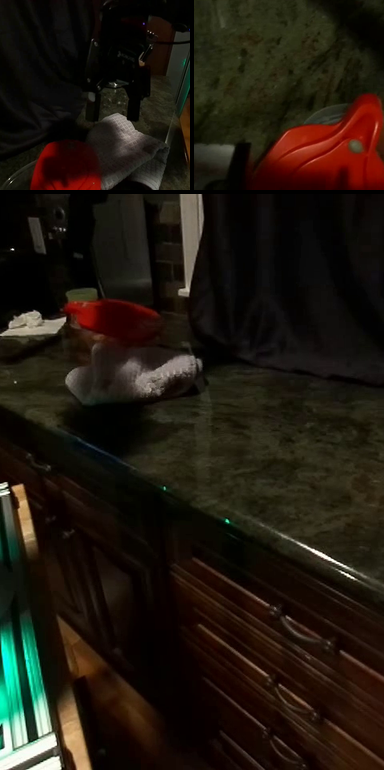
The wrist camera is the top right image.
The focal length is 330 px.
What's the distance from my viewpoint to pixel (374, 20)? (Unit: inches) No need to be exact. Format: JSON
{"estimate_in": 19}
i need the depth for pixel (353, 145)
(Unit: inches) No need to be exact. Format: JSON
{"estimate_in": 12}
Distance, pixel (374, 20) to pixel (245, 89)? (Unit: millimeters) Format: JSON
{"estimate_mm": 215}
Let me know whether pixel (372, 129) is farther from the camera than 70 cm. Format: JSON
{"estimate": false}
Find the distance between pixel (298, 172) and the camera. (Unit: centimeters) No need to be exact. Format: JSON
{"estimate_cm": 29}
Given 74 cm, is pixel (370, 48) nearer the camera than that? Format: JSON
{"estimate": true}
